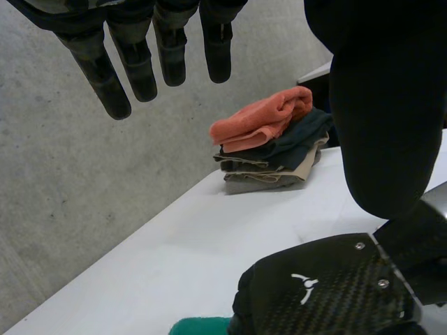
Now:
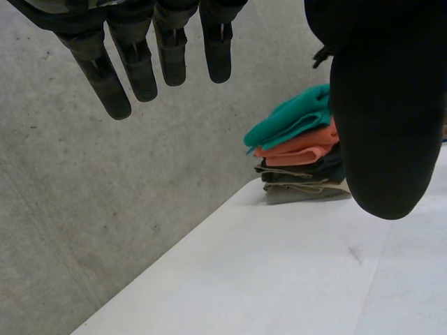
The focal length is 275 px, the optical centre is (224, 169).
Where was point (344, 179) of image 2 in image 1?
[300, 166]
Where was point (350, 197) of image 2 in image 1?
[305, 187]
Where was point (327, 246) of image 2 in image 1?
[278, 233]
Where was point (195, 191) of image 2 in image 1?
[155, 180]
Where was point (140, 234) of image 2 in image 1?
[92, 224]
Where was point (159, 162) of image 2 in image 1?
[115, 148]
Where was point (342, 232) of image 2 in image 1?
[293, 220]
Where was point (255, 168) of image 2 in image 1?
[214, 157]
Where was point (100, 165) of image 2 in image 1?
[47, 148]
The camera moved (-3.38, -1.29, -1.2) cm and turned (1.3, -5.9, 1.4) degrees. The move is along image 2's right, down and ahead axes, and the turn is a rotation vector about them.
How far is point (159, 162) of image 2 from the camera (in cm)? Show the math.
Match in image 1: (115, 148)
Lens distortion: small
Without the rotation = (115, 148) rotated by (-1.3, 5.9, -1.4) degrees = (146, 157)
Disparity in x = 146 − 159 = -13 px
Pixels from centre = 146 − 224 = -78 px
Depth = (focal length × move right − pixels from centre × move ahead) ÷ disparity = (275 × (-3.38) − (-78) × (-1.2)) ÷ (-13) = (-929.5 − 93.6) ÷ (-13) = -1023.1 ÷ (-13) = 78.7 cm
